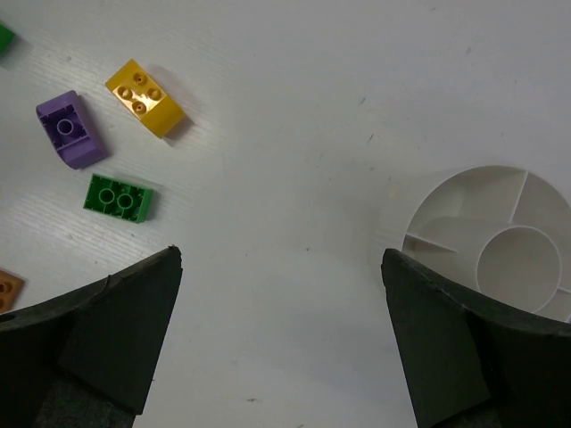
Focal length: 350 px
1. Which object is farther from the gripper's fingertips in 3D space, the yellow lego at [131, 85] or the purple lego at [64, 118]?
purple lego
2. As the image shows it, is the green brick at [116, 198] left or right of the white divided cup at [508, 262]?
left
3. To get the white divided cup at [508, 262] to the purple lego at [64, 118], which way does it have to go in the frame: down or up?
up
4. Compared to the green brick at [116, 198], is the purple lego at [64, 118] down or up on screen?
up
